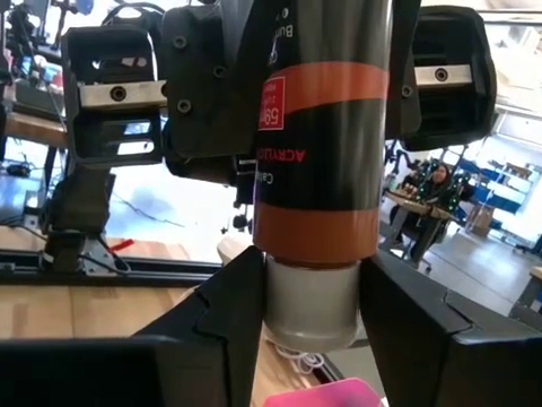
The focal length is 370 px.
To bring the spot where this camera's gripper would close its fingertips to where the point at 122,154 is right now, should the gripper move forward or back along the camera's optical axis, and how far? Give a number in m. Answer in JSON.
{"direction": "forward", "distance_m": 0.047}

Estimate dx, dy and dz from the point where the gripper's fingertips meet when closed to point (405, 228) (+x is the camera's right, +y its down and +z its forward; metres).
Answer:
(1.318, 0.232, 3.473)

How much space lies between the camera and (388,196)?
338.7 centimetres

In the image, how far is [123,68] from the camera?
0.525 feet

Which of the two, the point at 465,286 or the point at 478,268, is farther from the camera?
the point at 478,268

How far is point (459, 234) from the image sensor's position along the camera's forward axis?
5.329 m

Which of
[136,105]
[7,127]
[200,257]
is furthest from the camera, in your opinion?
[7,127]

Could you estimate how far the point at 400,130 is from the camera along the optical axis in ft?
0.479

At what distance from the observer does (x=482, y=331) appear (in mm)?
59

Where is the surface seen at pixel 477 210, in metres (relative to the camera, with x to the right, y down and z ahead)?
(2.992, 0.106, 5.212)

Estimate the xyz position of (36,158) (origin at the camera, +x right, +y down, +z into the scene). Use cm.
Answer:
(-163.7, -31.2, 260.0)

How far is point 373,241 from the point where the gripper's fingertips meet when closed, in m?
0.023

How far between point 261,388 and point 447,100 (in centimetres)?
50.0

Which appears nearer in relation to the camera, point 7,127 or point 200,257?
point 200,257

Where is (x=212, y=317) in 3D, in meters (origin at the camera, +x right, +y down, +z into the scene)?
(-0.010, 0.020, 0.065)

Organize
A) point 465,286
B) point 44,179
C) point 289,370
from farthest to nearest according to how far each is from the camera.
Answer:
point 465,286, point 44,179, point 289,370

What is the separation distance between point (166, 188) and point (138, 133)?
3812 mm

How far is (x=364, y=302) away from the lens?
0.327ft

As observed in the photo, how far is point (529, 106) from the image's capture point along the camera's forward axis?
476.9 cm

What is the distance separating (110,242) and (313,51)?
75.9 cm

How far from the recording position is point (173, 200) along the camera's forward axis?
11.724ft

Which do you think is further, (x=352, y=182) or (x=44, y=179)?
(x=44, y=179)

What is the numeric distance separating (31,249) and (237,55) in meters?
0.678

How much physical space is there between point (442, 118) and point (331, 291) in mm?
126

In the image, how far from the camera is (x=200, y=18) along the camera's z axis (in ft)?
0.463

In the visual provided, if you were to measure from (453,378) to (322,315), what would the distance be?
0.034 meters

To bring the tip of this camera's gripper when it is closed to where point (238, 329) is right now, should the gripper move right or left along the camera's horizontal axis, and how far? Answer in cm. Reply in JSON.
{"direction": "left", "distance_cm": 2.0}
